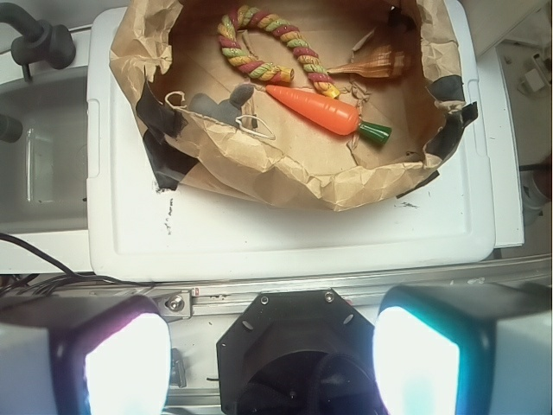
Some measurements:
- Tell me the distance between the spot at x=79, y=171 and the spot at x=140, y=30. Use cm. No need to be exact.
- roughly 18 cm
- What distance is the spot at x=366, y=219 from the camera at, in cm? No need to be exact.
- roughly 28 cm
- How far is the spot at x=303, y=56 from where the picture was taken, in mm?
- roughly 280 mm
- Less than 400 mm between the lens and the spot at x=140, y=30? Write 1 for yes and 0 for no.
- 1
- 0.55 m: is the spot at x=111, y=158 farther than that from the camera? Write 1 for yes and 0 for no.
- 0
